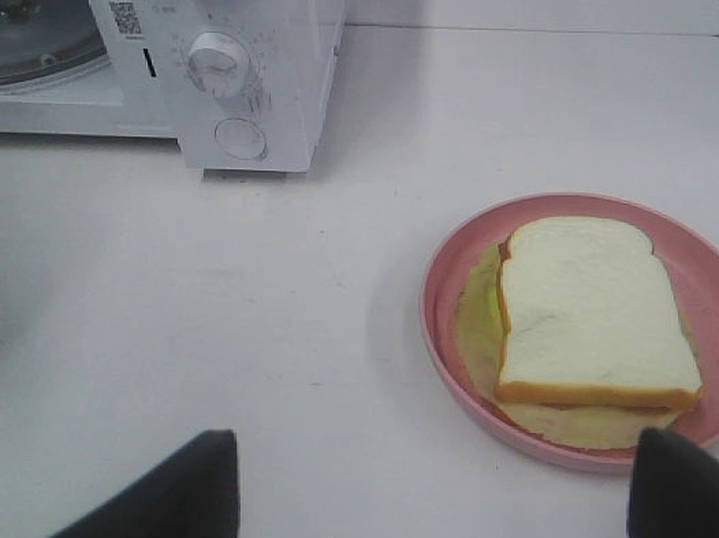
- Tell me whether the hand should shift up or down, as the wrist camera sees it, to point at the white microwave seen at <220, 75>.
- Up.
- how far the round button seen at <241, 139> from gripper fingers
- 0.427 m.
- Which way to the pink plate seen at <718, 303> from the tool tip, left or right?
- Right.
